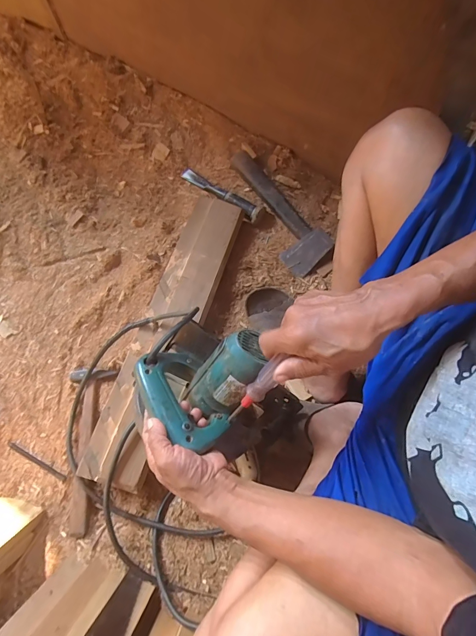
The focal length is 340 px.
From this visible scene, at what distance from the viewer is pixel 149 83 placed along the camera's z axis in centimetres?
84.5

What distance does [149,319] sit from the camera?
64.6 cm

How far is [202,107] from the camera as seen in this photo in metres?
0.82

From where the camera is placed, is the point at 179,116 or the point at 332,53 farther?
the point at 179,116

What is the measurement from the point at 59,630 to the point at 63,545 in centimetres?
15.6

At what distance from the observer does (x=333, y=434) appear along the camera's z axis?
0.54 m

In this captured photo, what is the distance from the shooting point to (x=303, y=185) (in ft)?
2.65

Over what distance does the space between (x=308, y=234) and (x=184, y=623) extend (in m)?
0.72

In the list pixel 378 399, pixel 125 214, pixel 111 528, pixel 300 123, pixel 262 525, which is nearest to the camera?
pixel 262 525

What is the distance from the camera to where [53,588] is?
1.635 ft

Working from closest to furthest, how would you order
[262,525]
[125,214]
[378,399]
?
1. [262,525]
2. [378,399]
3. [125,214]

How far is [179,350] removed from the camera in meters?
0.61

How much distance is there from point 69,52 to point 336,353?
1.10m

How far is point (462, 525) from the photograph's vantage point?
0.916ft

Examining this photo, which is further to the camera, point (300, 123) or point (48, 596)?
point (300, 123)

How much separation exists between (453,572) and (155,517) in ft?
1.52

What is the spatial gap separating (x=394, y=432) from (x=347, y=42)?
58.7 centimetres

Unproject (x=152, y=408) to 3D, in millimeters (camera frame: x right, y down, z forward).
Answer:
(-112, 119, 450)

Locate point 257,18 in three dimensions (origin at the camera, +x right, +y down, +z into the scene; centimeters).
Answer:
(3.4, -52.1, 58.3)

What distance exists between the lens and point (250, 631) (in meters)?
0.33

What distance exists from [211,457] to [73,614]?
0.957 feet

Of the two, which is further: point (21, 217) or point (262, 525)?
point (21, 217)

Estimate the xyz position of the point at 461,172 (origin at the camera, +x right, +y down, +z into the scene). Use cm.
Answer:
(27.3, -17.8, 41.4)
